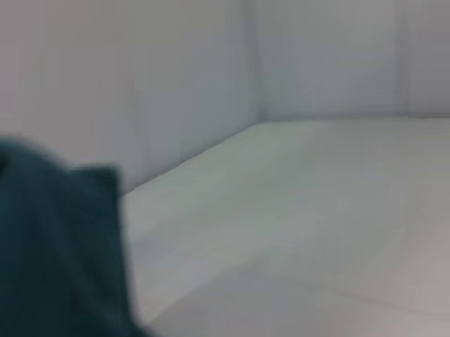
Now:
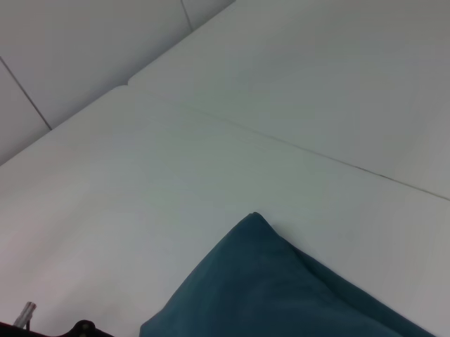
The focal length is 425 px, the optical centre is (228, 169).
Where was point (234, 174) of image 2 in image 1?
[210, 301]
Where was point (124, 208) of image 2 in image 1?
out of view
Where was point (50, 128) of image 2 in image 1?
out of view
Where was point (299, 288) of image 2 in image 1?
out of view
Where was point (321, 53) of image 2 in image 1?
[307, 185]
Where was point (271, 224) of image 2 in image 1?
out of view
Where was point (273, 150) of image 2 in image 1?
[260, 274]
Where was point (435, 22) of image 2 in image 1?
[421, 161]
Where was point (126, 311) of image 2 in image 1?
out of view
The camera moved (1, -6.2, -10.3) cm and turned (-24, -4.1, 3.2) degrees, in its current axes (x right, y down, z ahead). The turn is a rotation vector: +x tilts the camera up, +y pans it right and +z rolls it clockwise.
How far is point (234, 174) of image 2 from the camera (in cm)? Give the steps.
Match in image 1: (210, 301)
Lens distortion: small
With the camera's turn undone = (210, 301) rotated by (24, 4.1, -3.2) degrees = (243, 119)
Shift in y = 119 - 174 = -55 px
Pixels from centre = 119 - 169 = -50 px
Depth = (focal length * move down - pixels from centre * move ahead) / shift = (425 * (-6.2) - (-50) * (-10.3)) / (-55) = (-2635 - 515) / (-55) = -3150 / (-55) = 57.3 cm
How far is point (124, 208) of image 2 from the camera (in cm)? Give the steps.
Match in image 1: out of view, so can't triangulate
Depth by eye ≈ 59.0 cm
